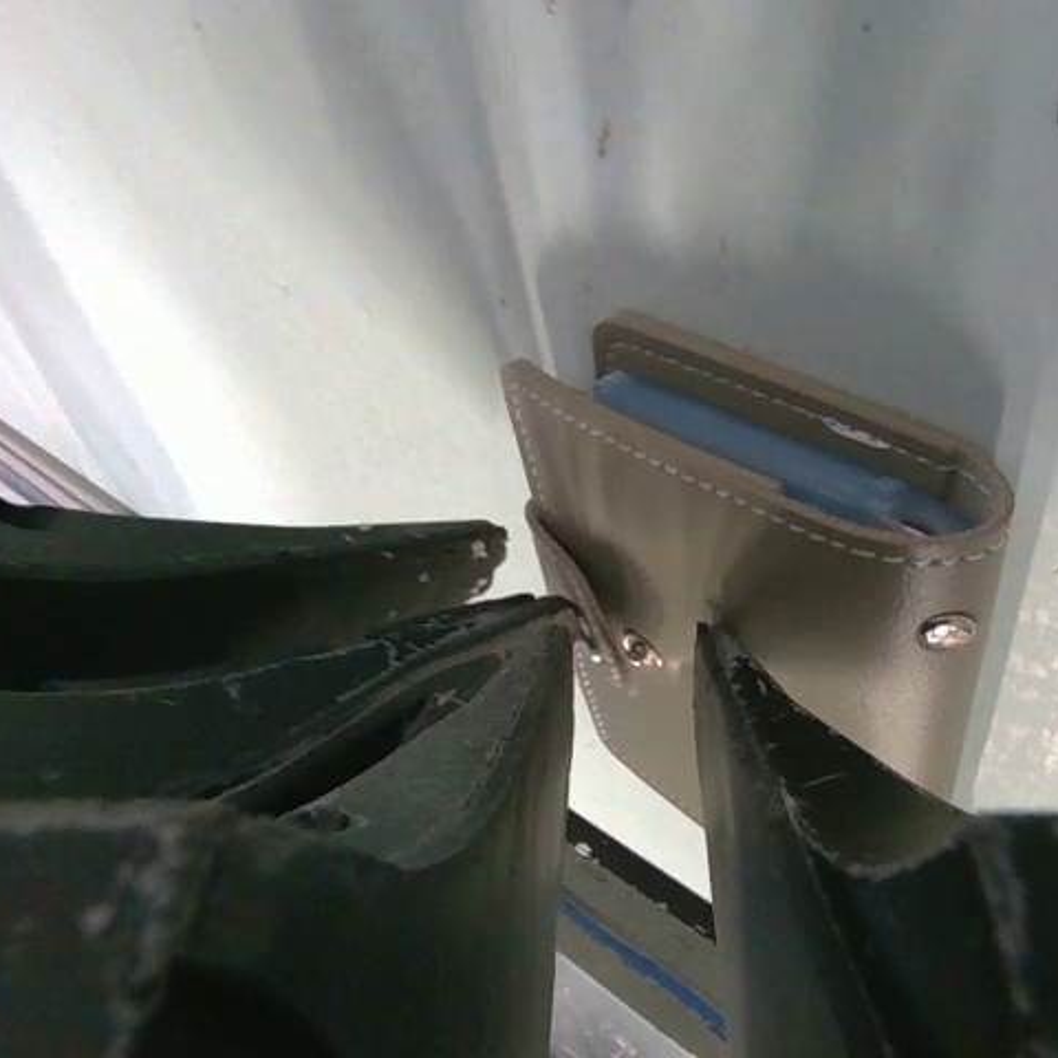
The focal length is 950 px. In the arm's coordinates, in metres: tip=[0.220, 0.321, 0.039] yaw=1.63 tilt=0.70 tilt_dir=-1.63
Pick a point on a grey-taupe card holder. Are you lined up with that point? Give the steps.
Grey-taupe card holder: pixel (677, 538)
Where the gripper would land if lowered straight down: (662, 613)
Offset right in the picture ≈ 0.002 m
Offset up in the picture ≈ 0.020 m
Picture right, in the arm's axes = (cos(yaw), sin(yaw)) = (cos(1.63), sin(1.63)) = (-0.059, 0.998)
Picture up, in the arm's axes = (-sin(yaw), cos(yaw)) = (-0.998, -0.059)
Move = offset right × picture right + offset up × picture up = 0.002 × (-0.059, 0.998) + 0.020 × (-0.998, -0.059) = (-0.020, 0.001) m
Goal = tip + move = (0.220, 0.321) + (-0.020, 0.001) = (0.200, 0.322) m
Distance to move = √((-0.020)² + 0.001²) = 0.02002 m
Lined up (within 0.02 m)? 0.02002 ≥ 0.02, so no
